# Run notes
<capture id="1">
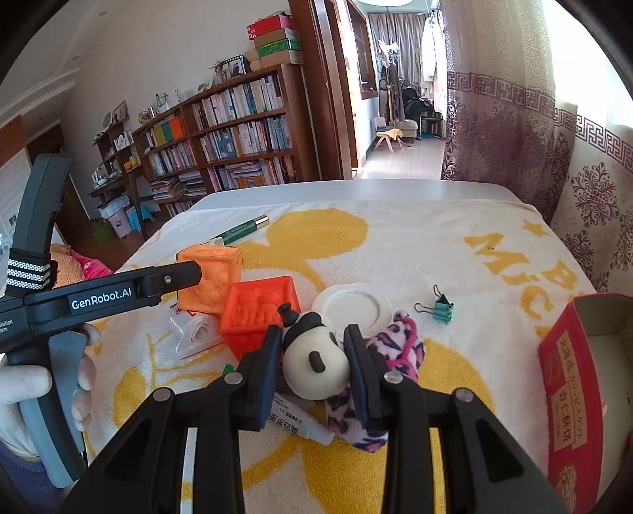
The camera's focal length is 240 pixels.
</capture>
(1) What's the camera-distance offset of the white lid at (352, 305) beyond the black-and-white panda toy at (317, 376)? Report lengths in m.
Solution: 0.113
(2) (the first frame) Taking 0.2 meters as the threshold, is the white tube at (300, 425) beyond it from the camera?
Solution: no
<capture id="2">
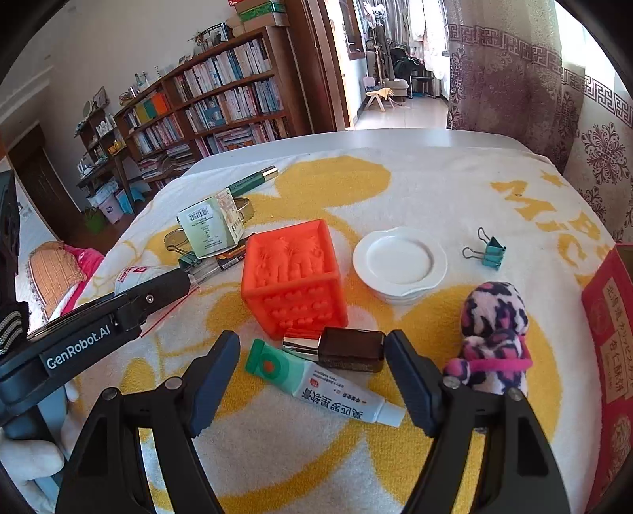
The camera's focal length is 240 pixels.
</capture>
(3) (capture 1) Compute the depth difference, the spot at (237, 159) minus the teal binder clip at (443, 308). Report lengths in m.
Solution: 1.230
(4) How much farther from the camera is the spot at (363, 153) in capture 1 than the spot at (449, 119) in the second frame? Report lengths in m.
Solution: 2.211
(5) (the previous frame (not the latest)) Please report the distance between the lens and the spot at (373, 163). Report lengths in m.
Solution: 2.698
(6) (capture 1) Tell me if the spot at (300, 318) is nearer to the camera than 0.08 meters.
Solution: no
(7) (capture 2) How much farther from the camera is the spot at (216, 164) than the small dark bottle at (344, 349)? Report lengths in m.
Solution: 0.338
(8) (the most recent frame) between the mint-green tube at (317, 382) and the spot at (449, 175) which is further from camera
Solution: spot at (449, 175)
